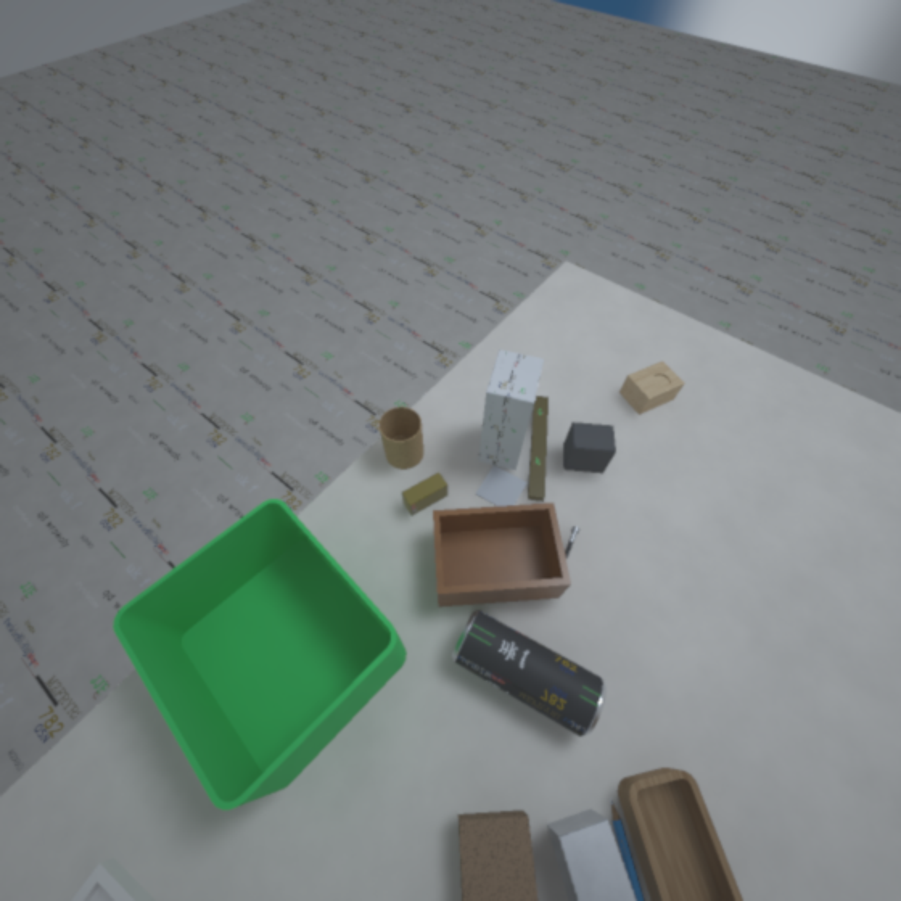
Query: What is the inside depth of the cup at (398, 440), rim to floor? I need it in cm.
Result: 6
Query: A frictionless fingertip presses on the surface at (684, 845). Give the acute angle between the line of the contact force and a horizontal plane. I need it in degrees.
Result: 90
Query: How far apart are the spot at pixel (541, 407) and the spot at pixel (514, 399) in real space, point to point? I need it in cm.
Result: 16
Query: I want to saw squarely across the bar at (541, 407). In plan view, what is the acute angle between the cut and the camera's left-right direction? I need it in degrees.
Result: 8
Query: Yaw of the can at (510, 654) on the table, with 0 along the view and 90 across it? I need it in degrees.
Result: 62
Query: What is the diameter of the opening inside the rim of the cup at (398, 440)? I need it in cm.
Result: 5
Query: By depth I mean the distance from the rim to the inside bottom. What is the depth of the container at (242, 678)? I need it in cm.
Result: 10
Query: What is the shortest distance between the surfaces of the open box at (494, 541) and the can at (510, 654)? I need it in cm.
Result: 1
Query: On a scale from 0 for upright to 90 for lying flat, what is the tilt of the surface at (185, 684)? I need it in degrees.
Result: 0
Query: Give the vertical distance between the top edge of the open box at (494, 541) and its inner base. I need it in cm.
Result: 5
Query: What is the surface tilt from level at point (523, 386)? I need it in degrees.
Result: 0
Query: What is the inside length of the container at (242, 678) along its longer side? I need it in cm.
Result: 17
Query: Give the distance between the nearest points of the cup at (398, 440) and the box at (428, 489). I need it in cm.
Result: 4
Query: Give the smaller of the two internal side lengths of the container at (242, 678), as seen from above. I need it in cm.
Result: 15
